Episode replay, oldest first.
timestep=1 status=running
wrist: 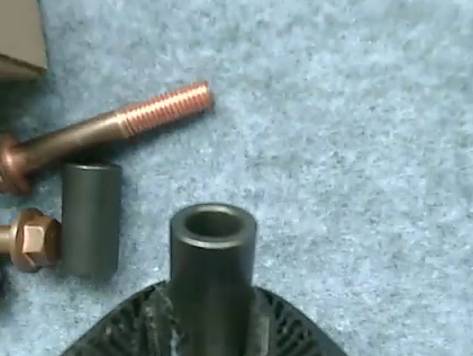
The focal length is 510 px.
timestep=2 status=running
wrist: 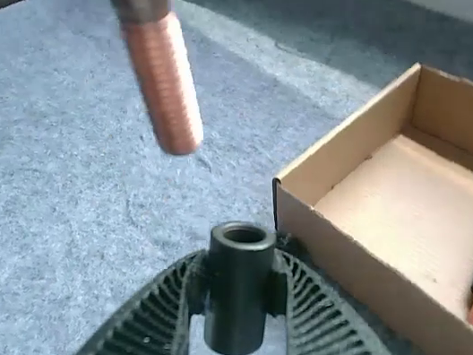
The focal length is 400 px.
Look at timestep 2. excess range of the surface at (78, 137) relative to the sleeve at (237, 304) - 23.7 centimetres
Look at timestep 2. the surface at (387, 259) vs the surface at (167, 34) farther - The surface at (387, 259)
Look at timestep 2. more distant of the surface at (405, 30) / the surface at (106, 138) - The surface at (405, 30)
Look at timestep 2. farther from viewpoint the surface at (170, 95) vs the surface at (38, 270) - The surface at (38, 270)
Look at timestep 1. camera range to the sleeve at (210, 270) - 10.5 centimetres
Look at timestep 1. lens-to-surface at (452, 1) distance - 15.2 centimetres
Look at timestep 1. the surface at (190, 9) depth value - 15.7 centimetres
